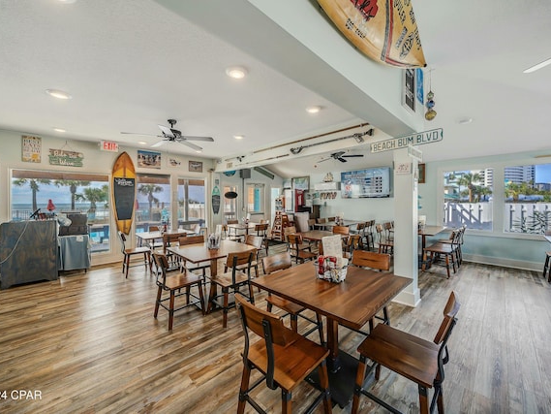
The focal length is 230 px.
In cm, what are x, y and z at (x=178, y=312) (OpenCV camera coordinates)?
(-125, 137, 298)

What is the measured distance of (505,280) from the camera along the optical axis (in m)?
4.00

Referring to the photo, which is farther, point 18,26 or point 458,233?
point 458,233

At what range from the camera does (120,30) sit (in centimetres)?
171

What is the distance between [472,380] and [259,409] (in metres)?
1.79

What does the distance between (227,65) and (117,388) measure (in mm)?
2867

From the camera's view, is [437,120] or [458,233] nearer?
[437,120]

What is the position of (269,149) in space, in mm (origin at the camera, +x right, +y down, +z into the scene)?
(-126, -1325, 5244)

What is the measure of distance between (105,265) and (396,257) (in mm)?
5891

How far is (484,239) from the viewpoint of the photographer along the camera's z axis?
16.9 feet

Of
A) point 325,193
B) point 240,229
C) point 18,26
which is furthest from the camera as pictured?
point 325,193

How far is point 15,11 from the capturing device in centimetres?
156

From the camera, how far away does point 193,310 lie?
3028 mm

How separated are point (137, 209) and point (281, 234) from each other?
3.93 metres

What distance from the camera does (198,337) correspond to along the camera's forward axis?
7.96ft

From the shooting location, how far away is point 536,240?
4.54 meters

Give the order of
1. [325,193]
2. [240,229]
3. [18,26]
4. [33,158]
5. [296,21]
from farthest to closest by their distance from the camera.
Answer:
[325,193] > [240,229] > [33,158] > [18,26] > [296,21]

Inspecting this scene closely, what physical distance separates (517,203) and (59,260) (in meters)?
9.45

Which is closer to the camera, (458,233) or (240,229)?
(458,233)

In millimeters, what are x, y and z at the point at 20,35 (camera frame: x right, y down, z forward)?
(-1932, -1303, 1776)

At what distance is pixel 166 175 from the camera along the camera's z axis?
6048 mm

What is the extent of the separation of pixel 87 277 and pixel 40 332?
2.01 m

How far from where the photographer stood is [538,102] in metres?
2.63
